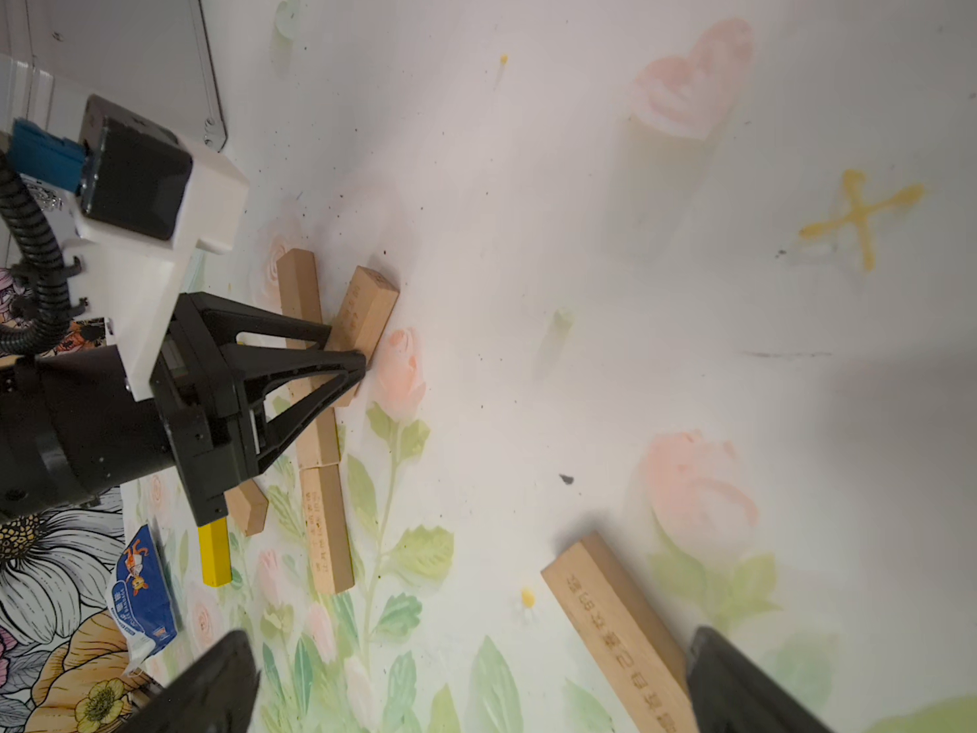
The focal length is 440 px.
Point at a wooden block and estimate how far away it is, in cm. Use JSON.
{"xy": [632, 645], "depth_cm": 15.9}
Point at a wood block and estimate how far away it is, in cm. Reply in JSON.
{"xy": [245, 499], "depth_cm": 35.8}
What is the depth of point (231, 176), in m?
0.164
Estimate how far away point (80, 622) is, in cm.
65.4
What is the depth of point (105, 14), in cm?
34.0
